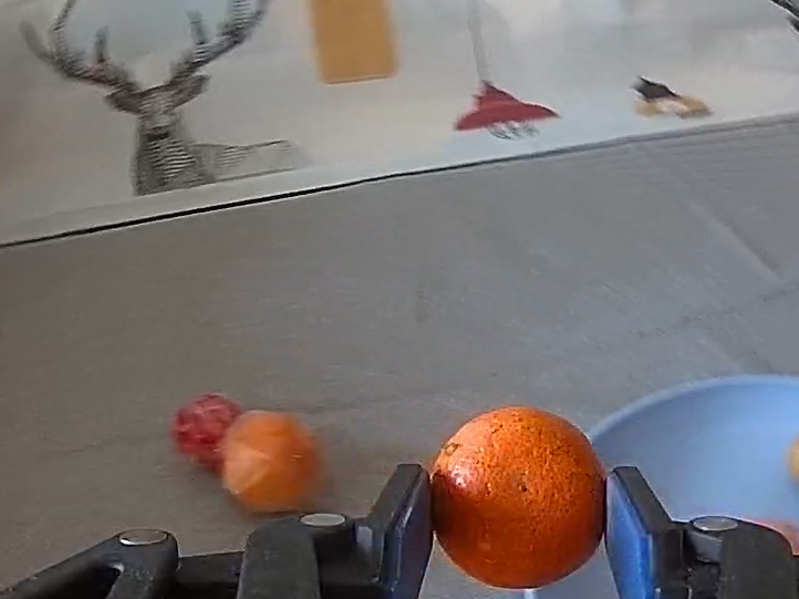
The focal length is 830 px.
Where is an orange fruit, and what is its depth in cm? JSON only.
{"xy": [518, 485], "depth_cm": 14.0}
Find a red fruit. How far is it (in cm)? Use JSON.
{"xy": [204, 420], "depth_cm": 30.4}
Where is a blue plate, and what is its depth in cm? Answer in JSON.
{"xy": [708, 445], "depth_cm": 32.4}
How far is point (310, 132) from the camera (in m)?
0.577
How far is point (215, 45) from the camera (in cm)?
56.5
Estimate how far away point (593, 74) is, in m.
0.666
